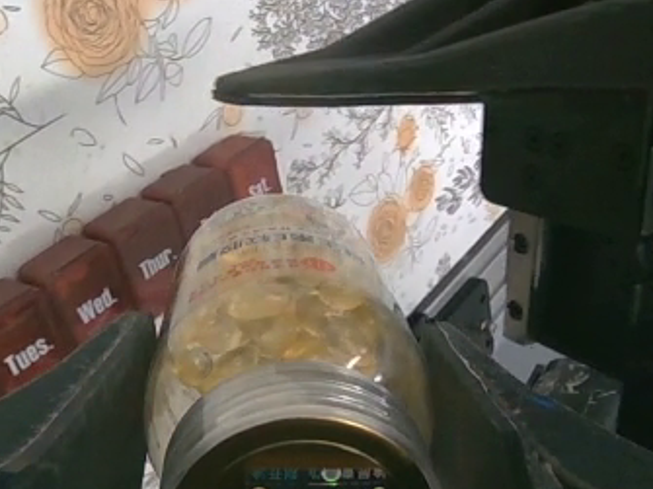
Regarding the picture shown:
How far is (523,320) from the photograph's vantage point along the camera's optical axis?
21.5cm

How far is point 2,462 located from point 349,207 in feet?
1.096

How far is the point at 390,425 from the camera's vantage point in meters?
0.104

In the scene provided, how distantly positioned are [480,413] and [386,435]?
13 millimetres

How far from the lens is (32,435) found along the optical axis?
0.282ft

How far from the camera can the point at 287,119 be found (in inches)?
13.94

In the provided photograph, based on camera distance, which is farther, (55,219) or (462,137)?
(462,137)

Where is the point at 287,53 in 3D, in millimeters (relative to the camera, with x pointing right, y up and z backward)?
(-18, 86, -346)

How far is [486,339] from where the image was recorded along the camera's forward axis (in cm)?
54.3

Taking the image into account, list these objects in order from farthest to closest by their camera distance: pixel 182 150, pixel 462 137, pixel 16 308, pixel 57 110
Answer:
pixel 462 137
pixel 182 150
pixel 57 110
pixel 16 308

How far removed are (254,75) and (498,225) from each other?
1.395 feet

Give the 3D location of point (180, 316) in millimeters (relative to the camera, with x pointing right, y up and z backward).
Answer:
(-25, -12, -130)

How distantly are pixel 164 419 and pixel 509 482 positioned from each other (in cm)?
5.5

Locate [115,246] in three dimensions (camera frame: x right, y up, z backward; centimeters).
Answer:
(-7.2, -0.1, -25.9)

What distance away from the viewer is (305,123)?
363 millimetres

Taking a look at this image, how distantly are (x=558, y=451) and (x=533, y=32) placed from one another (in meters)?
0.087

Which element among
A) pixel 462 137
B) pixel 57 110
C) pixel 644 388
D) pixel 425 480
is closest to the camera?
pixel 425 480

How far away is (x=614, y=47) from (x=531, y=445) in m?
0.085

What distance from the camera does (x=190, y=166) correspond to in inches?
11.78

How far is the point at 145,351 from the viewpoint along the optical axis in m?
0.134

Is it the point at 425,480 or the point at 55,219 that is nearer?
the point at 425,480

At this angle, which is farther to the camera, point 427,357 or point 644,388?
point 644,388

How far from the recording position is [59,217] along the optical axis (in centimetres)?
26.7
